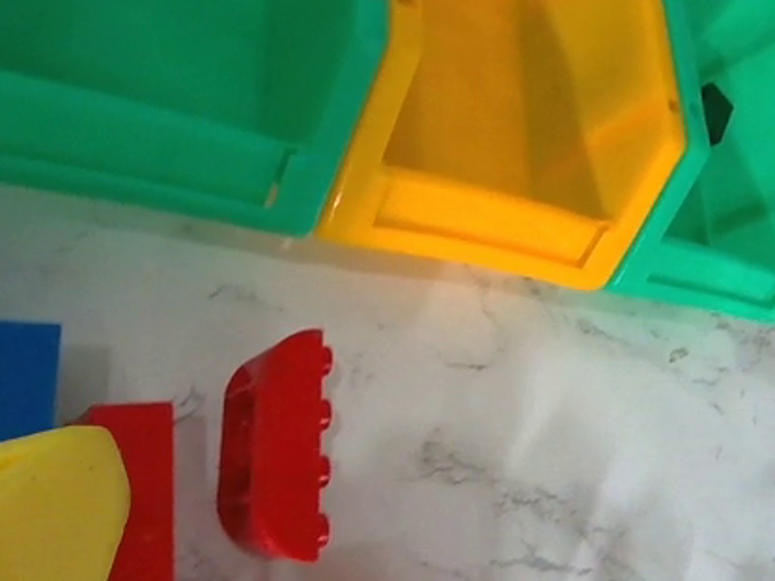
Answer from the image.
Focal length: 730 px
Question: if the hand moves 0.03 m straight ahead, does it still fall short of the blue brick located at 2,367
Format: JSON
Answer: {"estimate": true}

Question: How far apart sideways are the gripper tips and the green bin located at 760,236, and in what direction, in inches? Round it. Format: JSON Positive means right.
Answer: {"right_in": 5}

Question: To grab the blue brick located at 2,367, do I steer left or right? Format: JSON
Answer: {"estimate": "left"}

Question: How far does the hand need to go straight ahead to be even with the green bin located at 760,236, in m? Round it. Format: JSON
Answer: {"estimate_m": 0.25}

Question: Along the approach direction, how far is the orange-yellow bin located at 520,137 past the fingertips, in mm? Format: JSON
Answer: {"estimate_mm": 240}

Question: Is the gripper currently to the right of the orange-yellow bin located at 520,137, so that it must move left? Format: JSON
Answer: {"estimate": false}

